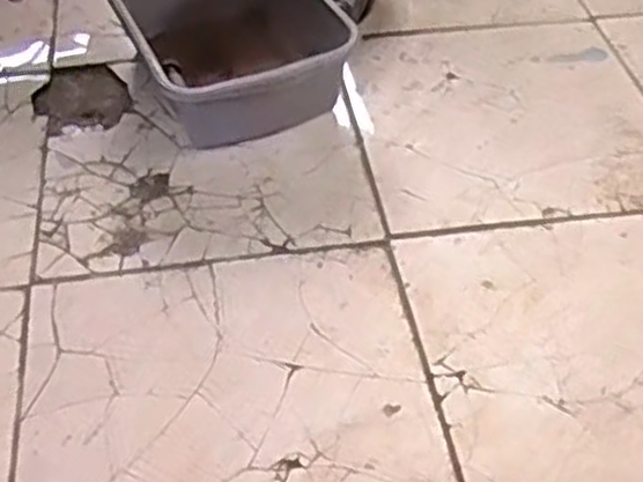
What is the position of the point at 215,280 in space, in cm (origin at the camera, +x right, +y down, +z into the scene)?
(-11.9, 4.4, 96.8)

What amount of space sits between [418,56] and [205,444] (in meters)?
0.663

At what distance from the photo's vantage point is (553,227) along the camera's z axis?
101.5 cm

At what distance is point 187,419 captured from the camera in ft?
2.759

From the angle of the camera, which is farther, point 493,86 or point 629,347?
point 493,86

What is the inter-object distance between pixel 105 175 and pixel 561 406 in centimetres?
61.1

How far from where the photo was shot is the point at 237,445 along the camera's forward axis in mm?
819

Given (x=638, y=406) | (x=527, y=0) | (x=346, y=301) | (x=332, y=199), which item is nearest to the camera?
(x=638, y=406)

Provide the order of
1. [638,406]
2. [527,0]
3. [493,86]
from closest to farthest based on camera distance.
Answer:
[638,406] → [493,86] → [527,0]

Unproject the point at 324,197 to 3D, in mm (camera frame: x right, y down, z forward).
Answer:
(3, -53, 1047)

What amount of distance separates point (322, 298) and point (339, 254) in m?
0.069

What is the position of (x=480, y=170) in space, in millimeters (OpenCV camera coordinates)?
(197, -88, 1077)

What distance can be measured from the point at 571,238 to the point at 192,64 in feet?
1.950

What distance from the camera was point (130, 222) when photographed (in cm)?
103.1

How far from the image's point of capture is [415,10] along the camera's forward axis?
1.313 m

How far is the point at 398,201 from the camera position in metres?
1.040

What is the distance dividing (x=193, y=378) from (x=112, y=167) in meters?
0.352

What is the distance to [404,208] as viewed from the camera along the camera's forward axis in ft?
3.387

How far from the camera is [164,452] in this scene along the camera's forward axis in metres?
0.813

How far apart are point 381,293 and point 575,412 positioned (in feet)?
0.771

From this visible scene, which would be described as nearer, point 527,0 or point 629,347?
point 629,347

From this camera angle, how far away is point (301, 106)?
1.091m
